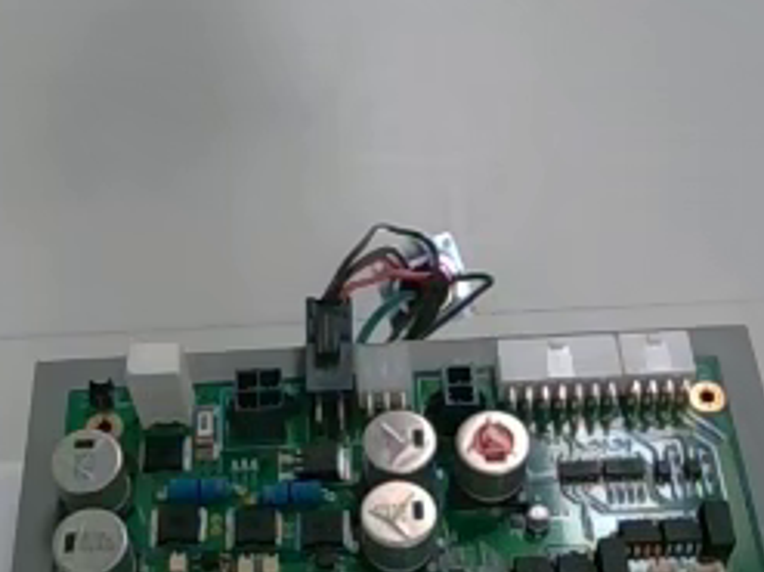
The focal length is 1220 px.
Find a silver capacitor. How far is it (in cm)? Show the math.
Pixel: (88, 558)
Opposite edges: (54, 554), (134, 554)
Apparent size = 134 − 54 = 80 px
Real size ≈ 1.8 cm
Depth = focal length × real size ÷ apparent size = 1220 × 1.8 ÷ 80 = 27.4 cm
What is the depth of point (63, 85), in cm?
60.9
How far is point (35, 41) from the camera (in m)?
0.63
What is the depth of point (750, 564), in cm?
28.6
